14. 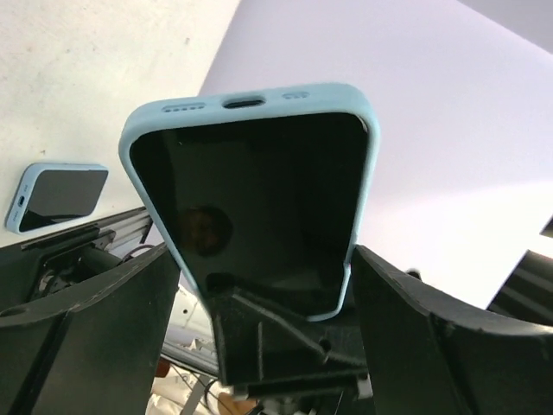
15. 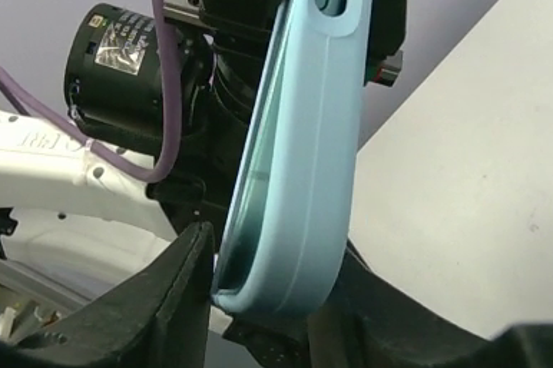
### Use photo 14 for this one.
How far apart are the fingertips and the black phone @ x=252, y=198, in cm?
4.4 centimetres

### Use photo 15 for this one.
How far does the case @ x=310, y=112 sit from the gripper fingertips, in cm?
7.1 centimetres

